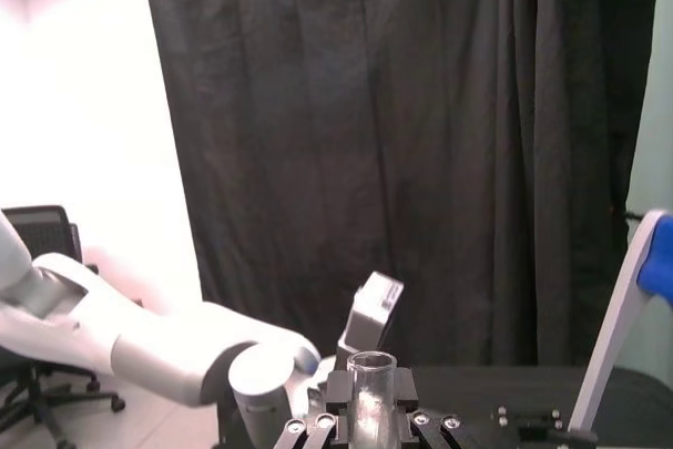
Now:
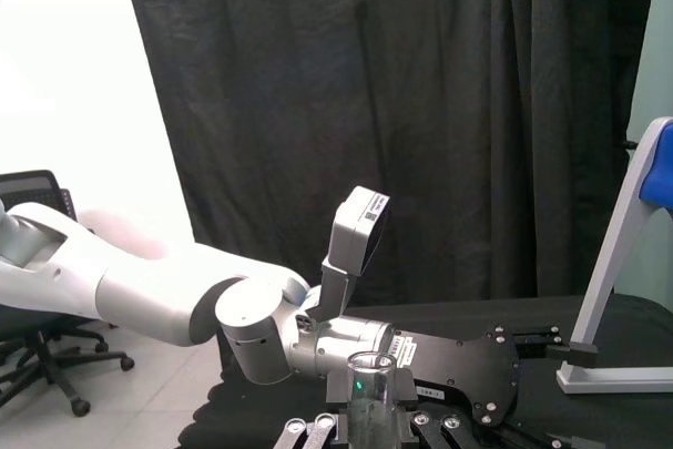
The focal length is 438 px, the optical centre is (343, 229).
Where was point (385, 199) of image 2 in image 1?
[399, 287]
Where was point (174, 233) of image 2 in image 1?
[177, 273]
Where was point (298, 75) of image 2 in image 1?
[311, 132]
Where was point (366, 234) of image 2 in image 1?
[382, 323]
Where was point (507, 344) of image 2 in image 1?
[510, 427]
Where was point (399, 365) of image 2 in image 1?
hidden
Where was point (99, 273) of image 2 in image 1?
[116, 331]
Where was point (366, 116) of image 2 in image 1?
[374, 175]
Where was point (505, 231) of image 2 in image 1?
[506, 294]
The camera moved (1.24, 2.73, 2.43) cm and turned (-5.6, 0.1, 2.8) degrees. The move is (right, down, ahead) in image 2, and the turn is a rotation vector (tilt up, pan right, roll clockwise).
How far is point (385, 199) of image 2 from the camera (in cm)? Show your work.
Same point in image 1: (399, 287)
Lens distortion: small
Corrected for the turn = (399, 287) rotated by (5.6, -0.1, -2.8) degrees = (399, 241)
Parallax in y = 241 - 199 = 42 px
Pixels from centre = 241 - 229 = 12 px
Depth = (focal length * move down - pixels from centre * move ahead) / parallax = (438 * 2.73 - 12 * 2.43) / 42 = (1195.74 - 29.16) / 42 = 1166.58 / 42 = 27.8 cm
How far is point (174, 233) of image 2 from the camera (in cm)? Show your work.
Same point in image 1: (177, 273)
Lens distortion: small
Corrected for the turn = (177, 273) rotated by (5.6, -0.1, -2.8) degrees = (178, 238)
Parallax in y = 238 - 233 = 5 px, too small to triangulate
Estimated depth ~ 228.4 cm
